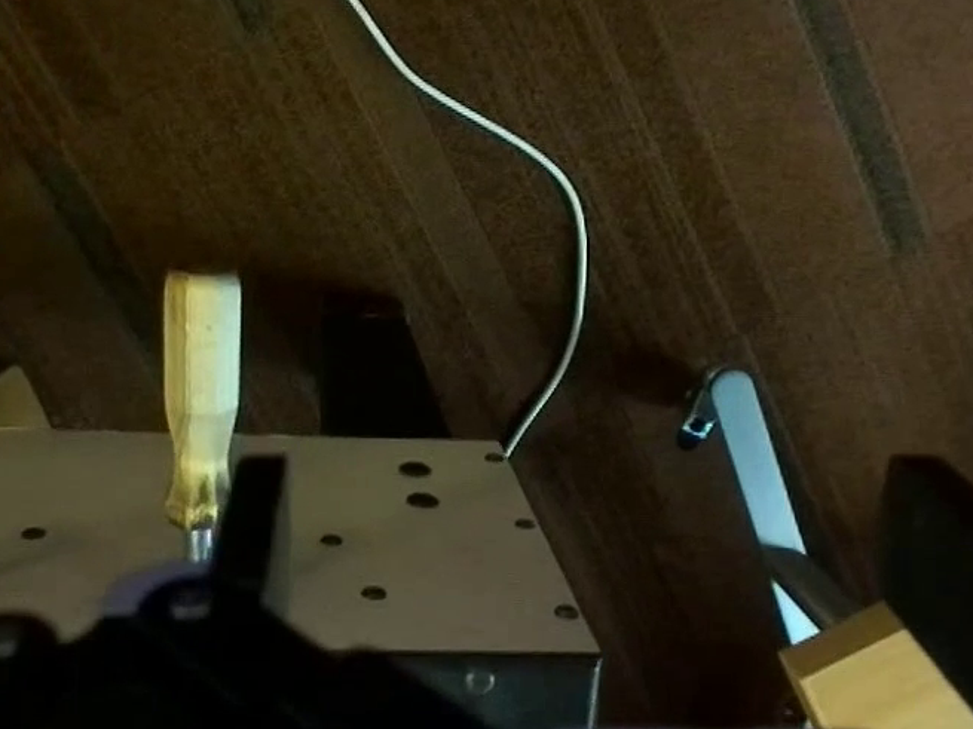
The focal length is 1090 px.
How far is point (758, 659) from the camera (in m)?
1.601
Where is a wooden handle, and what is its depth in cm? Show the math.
Position in the image: (204, 293)
Edges: (202, 275), (202, 526)
Size in the image = 526 − 275 = 251 px
Actual size ≈ 12.0 cm
Distance = focal length × actual size / size in the image = 1090 × 12.0 / 251 = 52.1 cm
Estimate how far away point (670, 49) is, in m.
1.335
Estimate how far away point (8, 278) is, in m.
1.343
